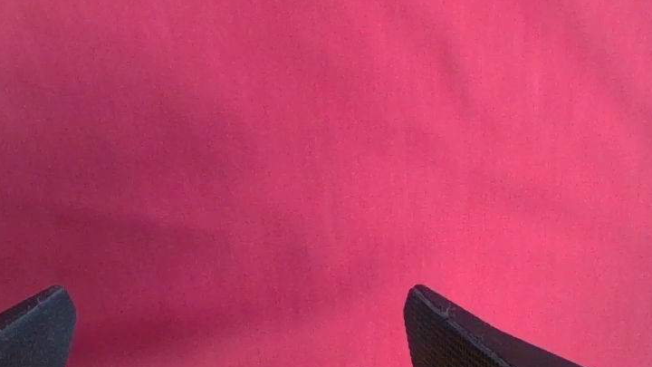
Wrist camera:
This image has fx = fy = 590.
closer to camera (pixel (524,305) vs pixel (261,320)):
pixel (261,320)
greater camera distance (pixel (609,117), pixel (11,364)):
pixel (609,117)
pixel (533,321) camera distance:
11.1 inches
